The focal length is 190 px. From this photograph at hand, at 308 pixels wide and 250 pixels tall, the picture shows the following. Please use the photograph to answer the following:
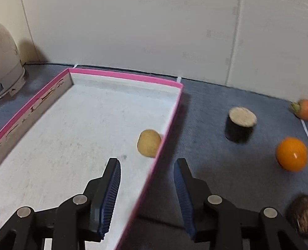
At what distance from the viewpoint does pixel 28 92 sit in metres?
0.286

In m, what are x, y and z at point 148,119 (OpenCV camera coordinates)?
(-0.006, -0.007, 0.228)

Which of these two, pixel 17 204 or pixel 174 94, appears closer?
pixel 17 204

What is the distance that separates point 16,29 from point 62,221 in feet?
1.471

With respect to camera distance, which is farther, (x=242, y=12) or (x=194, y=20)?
(x=194, y=20)

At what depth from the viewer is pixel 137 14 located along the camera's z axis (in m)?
0.234

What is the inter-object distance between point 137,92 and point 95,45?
12.4 cm

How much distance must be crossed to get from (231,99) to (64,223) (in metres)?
0.249

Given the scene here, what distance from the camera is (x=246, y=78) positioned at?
251mm

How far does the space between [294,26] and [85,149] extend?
30.0 centimetres

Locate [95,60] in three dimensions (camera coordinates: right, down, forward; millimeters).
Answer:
(-104, -115, 314)

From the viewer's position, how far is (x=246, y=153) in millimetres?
189

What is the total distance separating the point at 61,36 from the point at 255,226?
37.7 centimetres

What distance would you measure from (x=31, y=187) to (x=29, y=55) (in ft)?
1.114

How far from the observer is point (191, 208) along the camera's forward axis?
76mm

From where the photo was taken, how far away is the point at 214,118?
0.226m

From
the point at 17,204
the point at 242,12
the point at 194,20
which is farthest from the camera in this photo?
the point at 194,20

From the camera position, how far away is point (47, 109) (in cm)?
24.7

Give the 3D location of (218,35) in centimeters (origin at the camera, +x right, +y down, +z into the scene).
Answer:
(8.7, -11.7, 22.2)

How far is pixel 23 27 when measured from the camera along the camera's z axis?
0.301 meters

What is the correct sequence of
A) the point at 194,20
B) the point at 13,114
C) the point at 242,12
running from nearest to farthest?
the point at 242,12 < the point at 194,20 < the point at 13,114

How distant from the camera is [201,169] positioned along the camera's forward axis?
179 millimetres

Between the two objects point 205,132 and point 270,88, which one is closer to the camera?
point 205,132
